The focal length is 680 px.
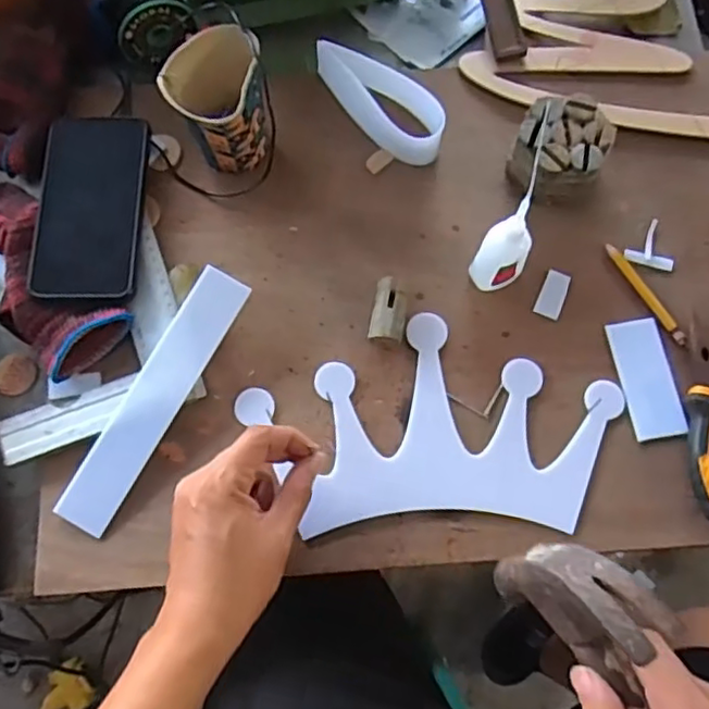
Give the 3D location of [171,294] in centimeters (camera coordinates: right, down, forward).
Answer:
(-14.3, -4.7, 53.1)

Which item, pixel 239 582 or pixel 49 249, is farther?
pixel 49 249

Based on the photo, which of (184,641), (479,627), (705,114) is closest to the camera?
(184,641)

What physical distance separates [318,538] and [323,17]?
478 millimetres

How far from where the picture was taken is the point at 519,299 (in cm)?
53.9

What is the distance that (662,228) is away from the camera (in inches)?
21.77

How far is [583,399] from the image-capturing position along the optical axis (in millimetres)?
511

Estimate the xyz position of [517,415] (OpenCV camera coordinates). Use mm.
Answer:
(122, 46, 509)

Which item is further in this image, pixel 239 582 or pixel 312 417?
pixel 312 417

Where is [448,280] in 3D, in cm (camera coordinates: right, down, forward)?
(7.6, -6.0, 54.7)

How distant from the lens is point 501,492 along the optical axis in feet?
1.623

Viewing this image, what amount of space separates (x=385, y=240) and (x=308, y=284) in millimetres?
73

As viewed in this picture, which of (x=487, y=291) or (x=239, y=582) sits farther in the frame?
(x=487, y=291)

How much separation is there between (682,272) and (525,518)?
235mm

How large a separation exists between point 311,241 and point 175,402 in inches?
6.62

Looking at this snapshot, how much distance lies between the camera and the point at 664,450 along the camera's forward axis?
19.72 inches

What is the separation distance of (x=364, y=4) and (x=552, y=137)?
243 millimetres

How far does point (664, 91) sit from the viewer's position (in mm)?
594

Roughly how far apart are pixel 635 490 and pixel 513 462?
9.0 cm

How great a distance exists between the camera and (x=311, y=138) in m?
0.579

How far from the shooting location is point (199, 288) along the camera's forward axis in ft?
1.669

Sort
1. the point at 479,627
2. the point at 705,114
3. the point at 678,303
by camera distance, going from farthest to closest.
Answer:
the point at 479,627 > the point at 705,114 > the point at 678,303

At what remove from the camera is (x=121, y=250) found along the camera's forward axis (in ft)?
1.768
